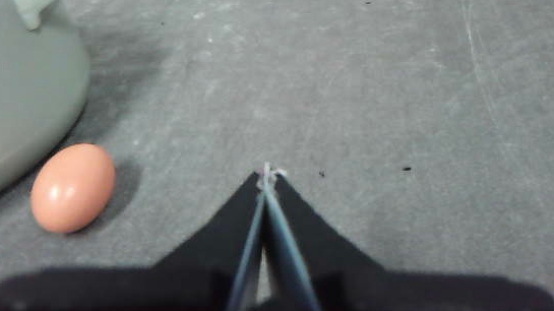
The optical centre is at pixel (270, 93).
Question: Where does the egg lie, in mm, relative to the point between the gripper's closed fingertips? Use camera axes x right, y down, z forward.
Answer: (-113, 28, 130)

